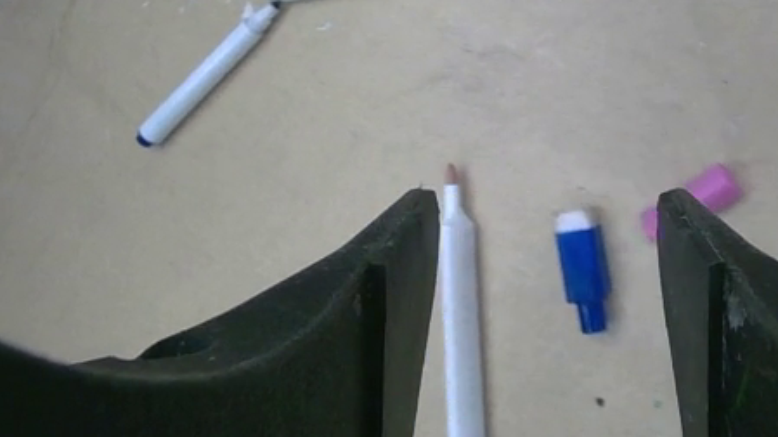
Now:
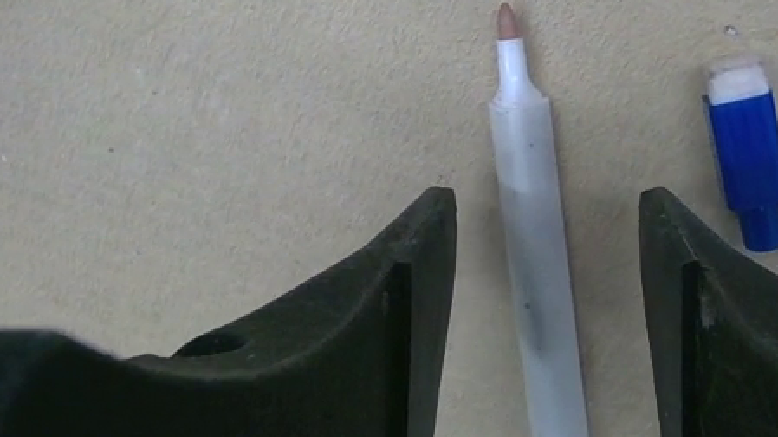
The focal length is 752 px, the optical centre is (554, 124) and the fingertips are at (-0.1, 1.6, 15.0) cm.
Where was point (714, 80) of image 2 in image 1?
[558, 217]
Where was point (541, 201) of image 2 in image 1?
[463, 289]
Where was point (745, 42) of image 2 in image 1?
[591, 197]
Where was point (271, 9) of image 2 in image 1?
[334, 158]
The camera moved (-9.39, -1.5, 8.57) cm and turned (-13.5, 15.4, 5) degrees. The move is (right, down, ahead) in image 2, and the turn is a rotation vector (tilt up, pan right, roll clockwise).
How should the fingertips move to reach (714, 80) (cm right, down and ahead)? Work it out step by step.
In image 1: (558, 217)
Lens distortion: small
Corrected for the turn = (558, 217) rotated by (13.5, -15.4, -5) degrees = (351, 47)
Parallax in x = 351 - 714 = -363 px
Pixels from centre = 351 - 554 = -203 px
Depth = (focal length · move right - pixels from centre · move ahead) / parallax = (752 · (-9.39) - (-203) · 8.57) / (-363) = (-7061.28 - (-1739.71)) / (-363) = -5321.57 / (-363) = 14.7 cm
Right of the camera = (x - centre x) · depth / focal length = (714 - 554) · 14.7 / 752 = 3.1 cm
Down from the camera = (y - centre y) · depth / focal length = (80 - 124) · 14.7 / 752 = -0.9 cm
From the fingertips = (right, down, depth) - fingertips = (3.1, -0.9, 14.7) - (-0.1, 1.6, 15.0) = (3.2, -2.5, -0.3) cm
Between the fingers? no
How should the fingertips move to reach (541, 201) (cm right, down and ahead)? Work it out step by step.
In image 1: (463, 289)
Lens distortion: small
Corrected for the turn = (463, 289) rotated by (13.5, -15.4, -5) degrees = (258, 130)
Parallax in x = 258 - 541 = -283 px
Pixels from centre = 258 - 554 = -296 px
Depth = (focal length · move right - pixels from centre · move ahead) / parallax = (752 · (-9.39) - (-296) · 8.57) / (-283) = (-7061.28 - (-2536.72)) / (-283) = -4524.56 / (-283) = 16.0 cm
Right of the camera = (x - centre x) · depth / focal length = (541 - 554) · 16.0 / 752 = -0.3 cm
Down from the camera = (y - centre y) · depth / focal length = (201 - 124) · 16.0 / 752 = 1.6 cm
From the fingertips = (right, down, depth) - fingertips = (-0.3, 1.6, 16.0) - (-0.1, 1.6, 15.0) = (-0.2, 0.0, 1.0) cm
Between the fingers? maybe
